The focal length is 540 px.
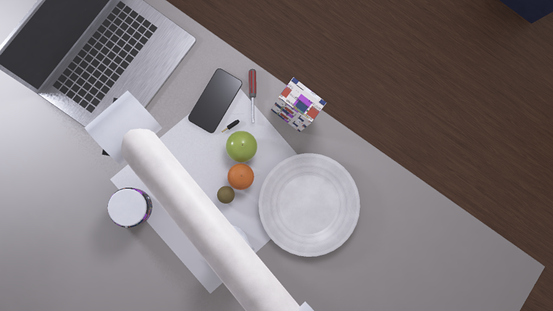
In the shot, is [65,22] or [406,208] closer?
[65,22]

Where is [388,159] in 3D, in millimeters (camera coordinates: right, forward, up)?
(287, 1372, -10)

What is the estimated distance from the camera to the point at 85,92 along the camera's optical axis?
1280 millimetres

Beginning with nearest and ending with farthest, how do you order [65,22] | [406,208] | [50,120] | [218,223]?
[218,223] → [65,22] → [50,120] → [406,208]

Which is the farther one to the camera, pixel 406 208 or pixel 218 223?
pixel 406 208

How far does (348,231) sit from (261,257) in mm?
223

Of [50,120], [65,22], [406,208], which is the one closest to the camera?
[65,22]

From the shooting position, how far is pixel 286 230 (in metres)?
1.31

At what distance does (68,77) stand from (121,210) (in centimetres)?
36.0

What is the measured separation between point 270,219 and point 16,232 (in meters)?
0.59

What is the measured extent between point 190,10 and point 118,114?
1.64 meters

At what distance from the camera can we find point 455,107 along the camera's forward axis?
2.40 metres

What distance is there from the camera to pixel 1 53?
1078 millimetres

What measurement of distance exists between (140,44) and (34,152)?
0.36 m

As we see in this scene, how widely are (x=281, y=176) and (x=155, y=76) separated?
1.291 feet

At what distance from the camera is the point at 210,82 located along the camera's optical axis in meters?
1.32

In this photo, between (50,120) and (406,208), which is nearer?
(50,120)

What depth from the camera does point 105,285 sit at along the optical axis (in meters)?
1.26

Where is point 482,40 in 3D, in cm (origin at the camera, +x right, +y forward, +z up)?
(94.1, 244.9, 52.6)

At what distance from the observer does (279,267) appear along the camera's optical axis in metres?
1.31

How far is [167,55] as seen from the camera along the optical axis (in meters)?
1.31

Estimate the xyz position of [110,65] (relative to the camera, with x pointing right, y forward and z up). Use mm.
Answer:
(-400, 1293, 218)

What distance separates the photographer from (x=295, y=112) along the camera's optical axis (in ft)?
3.96
